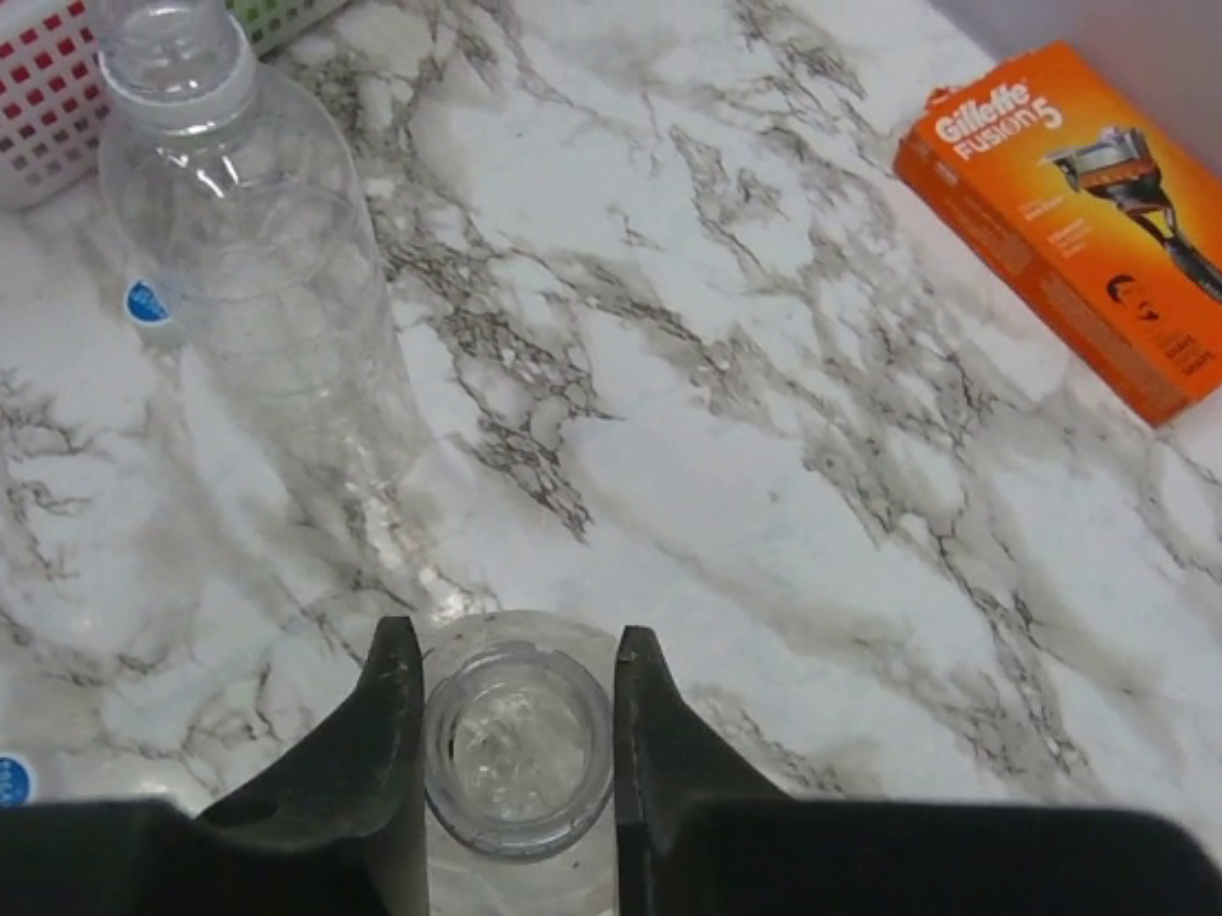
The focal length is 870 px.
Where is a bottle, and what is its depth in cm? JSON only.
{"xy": [227, 175], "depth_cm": 19.9}
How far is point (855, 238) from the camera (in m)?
0.406
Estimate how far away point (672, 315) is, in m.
0.390
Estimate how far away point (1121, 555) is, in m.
0.354
